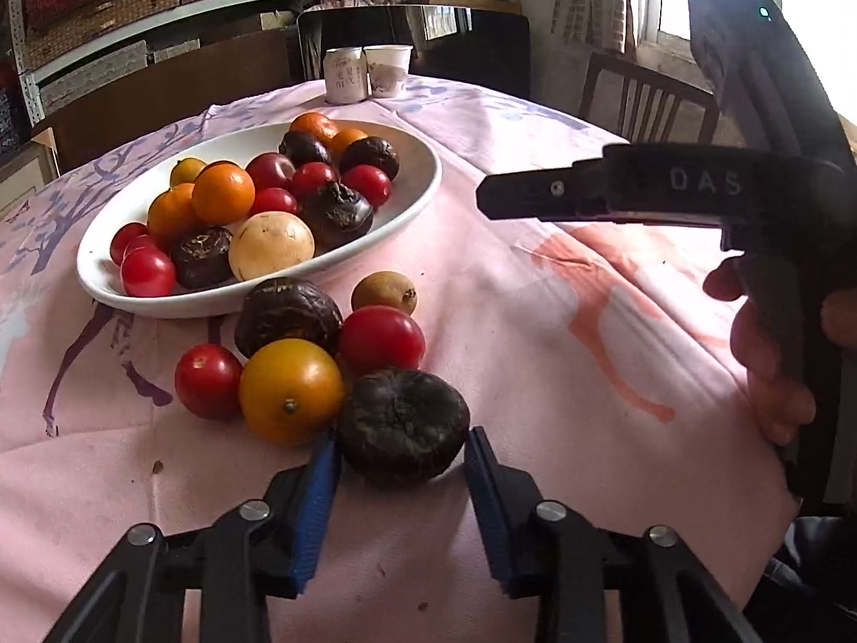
Which direction, right or left, gets the white plate at (262, 141) over to the pink cloth at (582, 345)?
Options: right | left
right

Is the white plate at (262, 141) found to the left or right of the dark wrinkled fruit at (401, 424) in this wrist-cam image?
Options: left | right
left

Based on the photo, is the dark wrinkled fruit at (401, 424) too wide to grip with fingers that open to 5cm?
Options: Yes | No
No

From the camera's view, does the red tomato at (380, 336) sit to the right or to the left of the pink cloth at (582, 345)?
Options: left | right
left

The red tomato at (380, 336) doesn't move. Which direction in the frame, up or down, does the white plate at (262, 141) have to travel to reach it?
Options: up | down
down

Is the dark wrinkled fruit at (401, 424) supposed to come closer to the camera or go farther from the camera to get to the pink cloth at (582, 345)?
Options: farther | closer
farther

How does the dark wrinkled fruit at (401, 424) compare with the white plate at (262, 141) in distance from the camera? Answer closer or farther.
Options: farther | closer
closer

